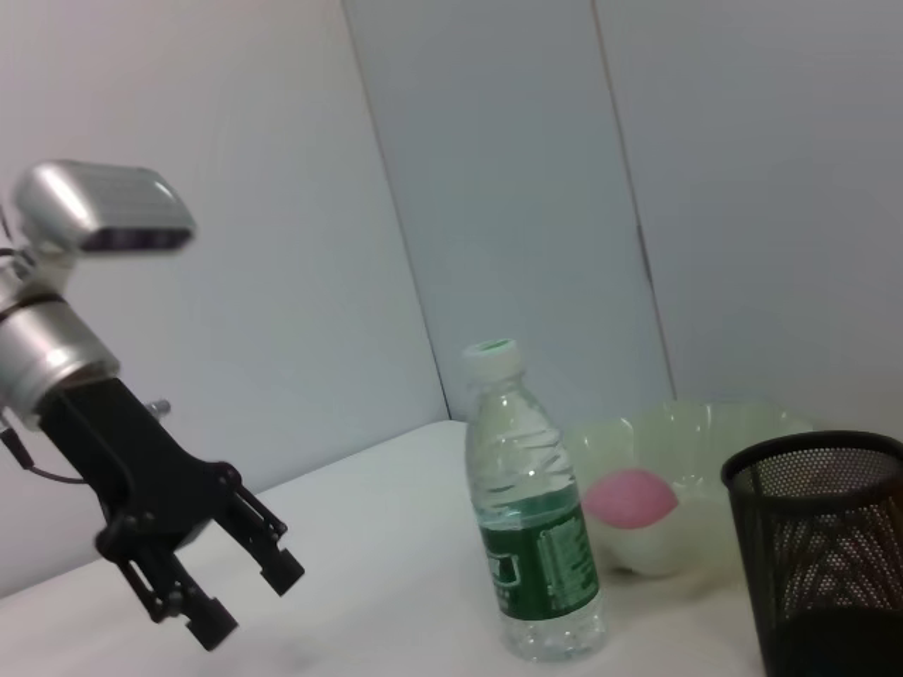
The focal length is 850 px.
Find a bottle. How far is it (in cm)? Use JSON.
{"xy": [536, 523], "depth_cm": 45.6}
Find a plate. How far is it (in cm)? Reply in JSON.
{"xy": [706, 439], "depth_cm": 65.9}
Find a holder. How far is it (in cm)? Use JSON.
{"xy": [826, 552], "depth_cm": 36.9}
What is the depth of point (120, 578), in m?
0.769
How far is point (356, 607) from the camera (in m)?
0.601
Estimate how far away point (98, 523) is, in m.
0.843
